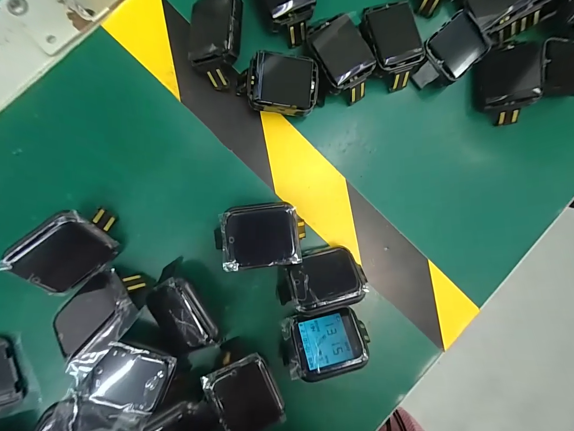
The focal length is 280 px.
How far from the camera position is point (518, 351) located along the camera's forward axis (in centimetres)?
131.6

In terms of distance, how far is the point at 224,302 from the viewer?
0.573 ft

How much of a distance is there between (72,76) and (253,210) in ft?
0.43

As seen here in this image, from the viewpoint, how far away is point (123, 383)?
150 mm

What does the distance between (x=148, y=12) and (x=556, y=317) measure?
1819 mm

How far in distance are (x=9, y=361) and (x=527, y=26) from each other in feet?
1.26

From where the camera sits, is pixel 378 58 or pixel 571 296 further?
pixel 571 296

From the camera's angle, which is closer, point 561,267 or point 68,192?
point 68,192

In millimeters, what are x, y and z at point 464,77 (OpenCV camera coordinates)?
(123, -95, 193)

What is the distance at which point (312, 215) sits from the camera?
180mm

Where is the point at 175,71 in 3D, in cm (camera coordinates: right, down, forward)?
(-6.8, -8.7, 17.0)

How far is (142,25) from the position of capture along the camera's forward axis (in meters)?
0.17

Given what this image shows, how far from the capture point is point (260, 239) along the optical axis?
161mm

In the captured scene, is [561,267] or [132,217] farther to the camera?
[561,267]

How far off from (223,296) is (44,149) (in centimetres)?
13.5

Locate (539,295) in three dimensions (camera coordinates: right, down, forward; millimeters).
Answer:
(1177, 374, 1304)

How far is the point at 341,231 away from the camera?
181mm

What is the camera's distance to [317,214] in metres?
0.18

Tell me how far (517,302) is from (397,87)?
1628mm

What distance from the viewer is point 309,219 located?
0.588 feet

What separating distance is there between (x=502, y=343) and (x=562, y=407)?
324mm
